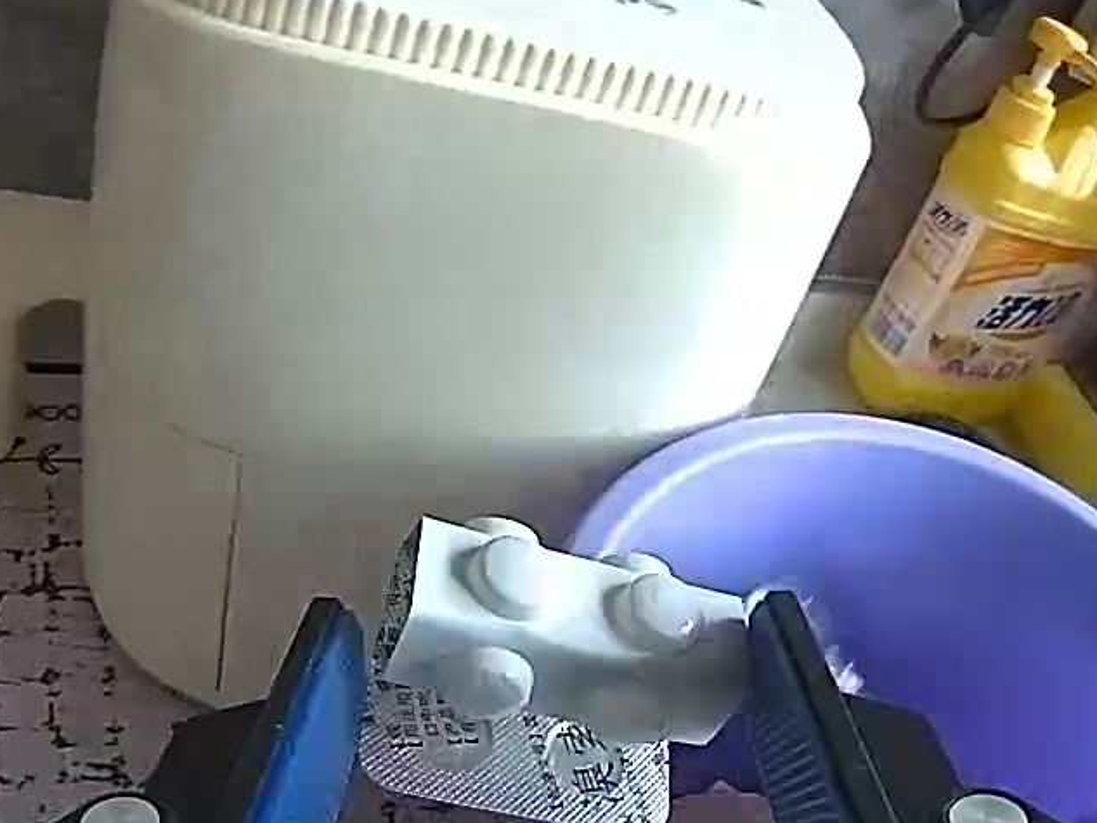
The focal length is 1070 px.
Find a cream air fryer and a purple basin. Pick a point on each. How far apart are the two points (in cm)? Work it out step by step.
Cream air fryer: pixel (463, 233), depth ≈ 22.3 cm
Purple basin: pixel (1068, 631), depth ≈ 27.9 cm
Gap across the image ≈ 20.1 cm
Depth gap = 27.9 - 22.3 = 5.6 cm
Distance = √(gap across the image² + depth gap²) = √(20.1² + 5.6²) = 20.9 cm
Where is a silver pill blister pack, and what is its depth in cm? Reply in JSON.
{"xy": [548, 673], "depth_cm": 11.8}
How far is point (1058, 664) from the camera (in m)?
0.282
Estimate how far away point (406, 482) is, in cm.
26.5
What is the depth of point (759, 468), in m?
0.274
